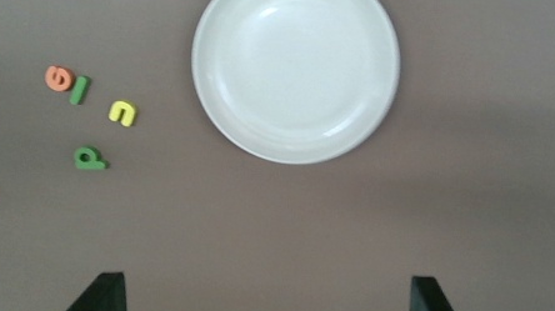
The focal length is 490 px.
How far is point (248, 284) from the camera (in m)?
0.548
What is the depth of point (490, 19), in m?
0.477
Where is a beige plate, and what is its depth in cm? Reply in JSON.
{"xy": [296, 64], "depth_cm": 48.9}
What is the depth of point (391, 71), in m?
0.468
